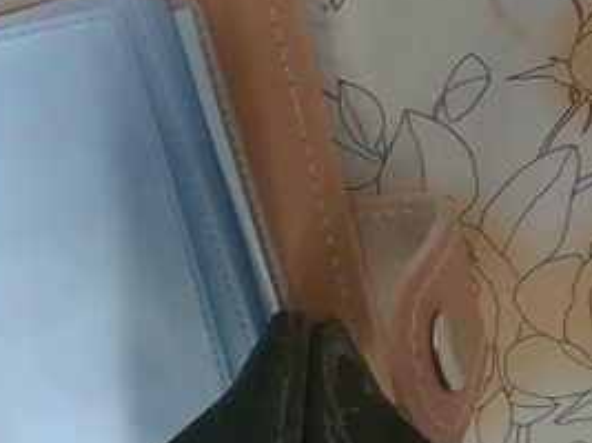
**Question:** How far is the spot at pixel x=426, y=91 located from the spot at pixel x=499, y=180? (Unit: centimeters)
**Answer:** Just about 1.8 centimeters.

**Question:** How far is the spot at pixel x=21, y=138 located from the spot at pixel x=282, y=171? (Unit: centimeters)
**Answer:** Just about 4.0 centimeters.

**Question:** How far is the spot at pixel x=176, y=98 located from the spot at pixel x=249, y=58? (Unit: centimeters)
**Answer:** Just about 1.2 centimeters.

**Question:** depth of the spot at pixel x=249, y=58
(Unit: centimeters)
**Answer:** Close to 14.4 centimeters.

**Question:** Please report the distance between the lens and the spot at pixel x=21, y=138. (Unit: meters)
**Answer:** 0.147 meters, roughly.

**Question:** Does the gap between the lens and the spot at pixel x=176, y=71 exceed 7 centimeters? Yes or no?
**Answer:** Yes

